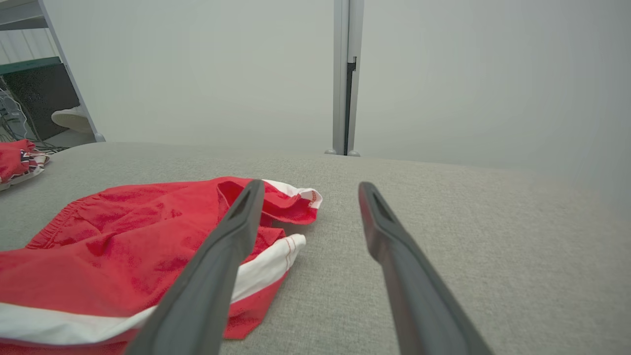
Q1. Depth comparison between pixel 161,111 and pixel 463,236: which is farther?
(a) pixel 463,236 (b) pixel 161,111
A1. b

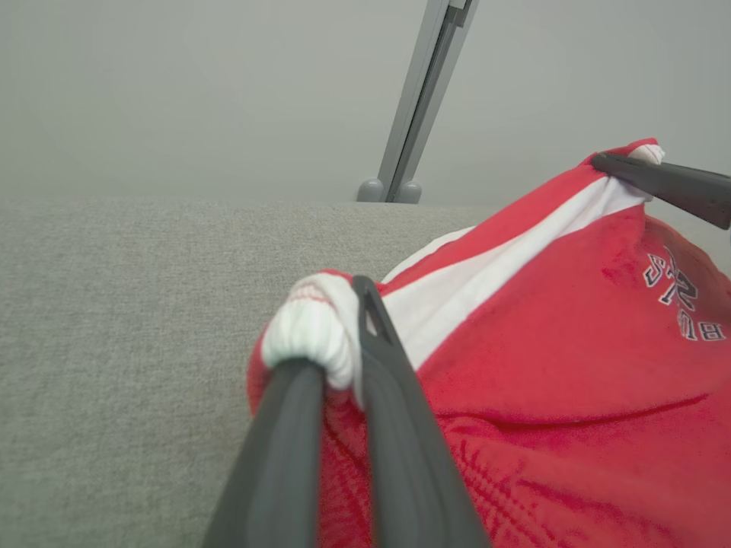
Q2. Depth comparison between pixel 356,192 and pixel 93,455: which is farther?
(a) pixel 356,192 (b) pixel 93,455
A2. a

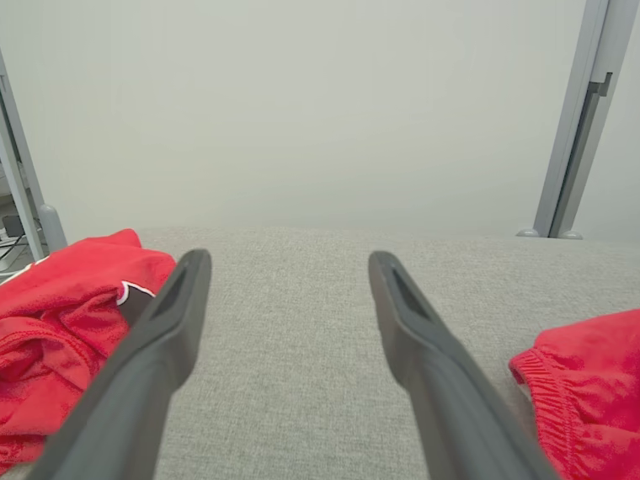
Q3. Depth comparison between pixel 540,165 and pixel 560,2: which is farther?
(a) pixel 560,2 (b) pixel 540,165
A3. b

